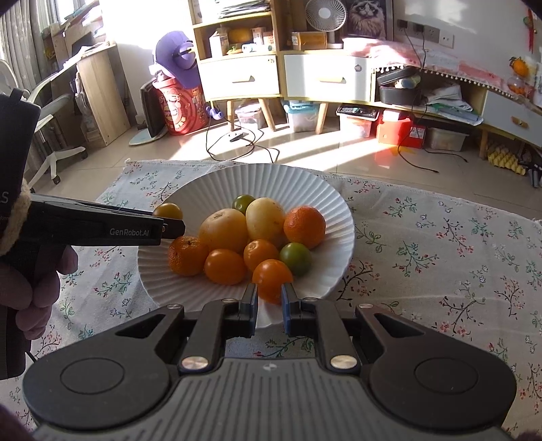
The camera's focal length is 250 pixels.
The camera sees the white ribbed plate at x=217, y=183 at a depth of 11.9 in.
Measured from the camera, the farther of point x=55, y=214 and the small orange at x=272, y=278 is the small orange at x=272, y=278.
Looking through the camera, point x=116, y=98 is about 56.0 in away.
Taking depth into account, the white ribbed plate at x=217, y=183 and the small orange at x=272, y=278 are 6.6 in apart.
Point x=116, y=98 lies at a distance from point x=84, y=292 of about 71.8 in.
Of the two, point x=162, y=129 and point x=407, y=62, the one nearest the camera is point x=407, y=62.
